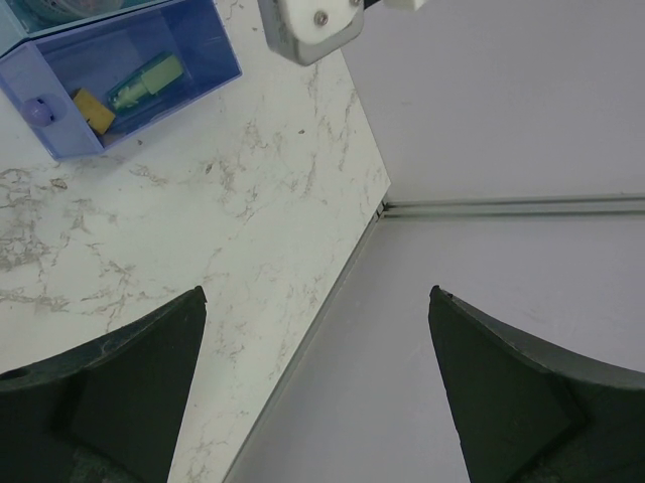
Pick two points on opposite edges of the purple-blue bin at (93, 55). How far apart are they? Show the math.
Actual size ≈ 18.0 cm
Opposite edges: (21, 114), (225, 34)
Apparent size = √((225 - 21)² + (114 - 34)²) = 219 px
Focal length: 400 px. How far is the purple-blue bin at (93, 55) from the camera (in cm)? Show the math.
Distance = focal length × actual size / apparent size = 400 × 18.0 / 219 = 32.9 cm
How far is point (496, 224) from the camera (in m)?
0.675
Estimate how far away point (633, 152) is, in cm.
54.1
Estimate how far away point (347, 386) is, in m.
0.567
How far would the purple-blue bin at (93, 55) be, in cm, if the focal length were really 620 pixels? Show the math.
Distance = focal length × actual size / apparent size = 620 × 18.0 / 219 = 51.0 cm
